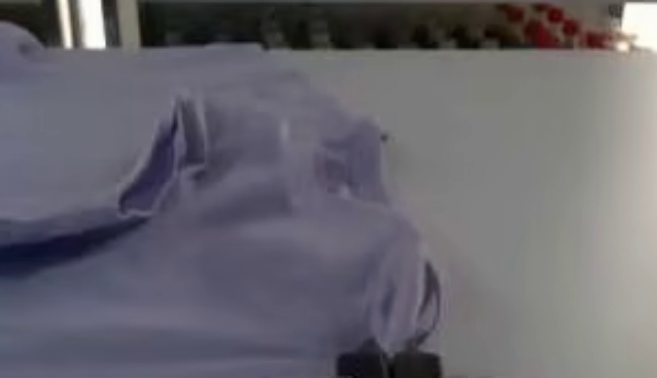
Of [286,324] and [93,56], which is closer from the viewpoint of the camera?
[286,324]

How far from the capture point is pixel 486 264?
0.286m

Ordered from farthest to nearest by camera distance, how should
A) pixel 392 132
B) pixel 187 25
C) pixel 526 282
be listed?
1. pixel 187 25
2. pixel 392 132
3. pixel 526 282

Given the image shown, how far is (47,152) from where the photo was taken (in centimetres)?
35.0

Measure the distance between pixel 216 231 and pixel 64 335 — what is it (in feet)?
0.240

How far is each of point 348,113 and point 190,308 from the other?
0.161 m

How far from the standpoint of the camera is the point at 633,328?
0.835ft

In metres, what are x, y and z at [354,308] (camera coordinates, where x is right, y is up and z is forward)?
(0.010, -0.043, 0.264)

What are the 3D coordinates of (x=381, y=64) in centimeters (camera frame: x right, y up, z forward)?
(3.5, 8.1, 47.7)

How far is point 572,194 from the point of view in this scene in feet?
1.108

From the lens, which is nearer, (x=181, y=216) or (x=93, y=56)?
(x=181, y=216)

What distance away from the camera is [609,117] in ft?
1.376

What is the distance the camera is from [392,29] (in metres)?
1.280

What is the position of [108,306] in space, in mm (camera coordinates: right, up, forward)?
(-74, -40, 251)

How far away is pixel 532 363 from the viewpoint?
0.237 meters

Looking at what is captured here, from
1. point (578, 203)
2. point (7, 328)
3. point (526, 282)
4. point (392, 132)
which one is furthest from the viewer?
point (392, 132)

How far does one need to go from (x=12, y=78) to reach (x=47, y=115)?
57 mm

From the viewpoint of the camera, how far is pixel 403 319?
0.258 meters

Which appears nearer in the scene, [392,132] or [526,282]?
[526,282]

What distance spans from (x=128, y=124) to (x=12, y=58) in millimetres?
116

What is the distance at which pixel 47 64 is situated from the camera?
1.458 feet

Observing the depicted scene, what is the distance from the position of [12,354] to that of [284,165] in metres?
0.135

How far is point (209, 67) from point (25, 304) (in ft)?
0.770
